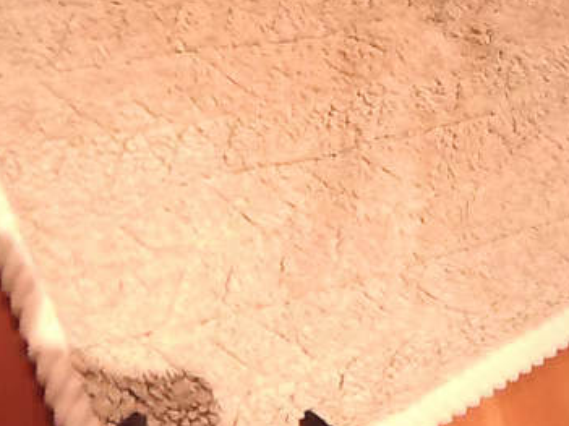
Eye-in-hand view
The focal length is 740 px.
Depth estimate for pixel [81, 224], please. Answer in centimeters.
20.3 centimeters
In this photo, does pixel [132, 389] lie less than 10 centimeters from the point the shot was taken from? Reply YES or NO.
NO
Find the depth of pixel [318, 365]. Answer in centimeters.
21.8 centimeters
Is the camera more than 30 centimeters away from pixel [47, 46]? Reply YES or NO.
NO
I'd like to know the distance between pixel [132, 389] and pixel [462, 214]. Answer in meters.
0.127 meters
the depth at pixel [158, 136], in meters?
0.221 meters
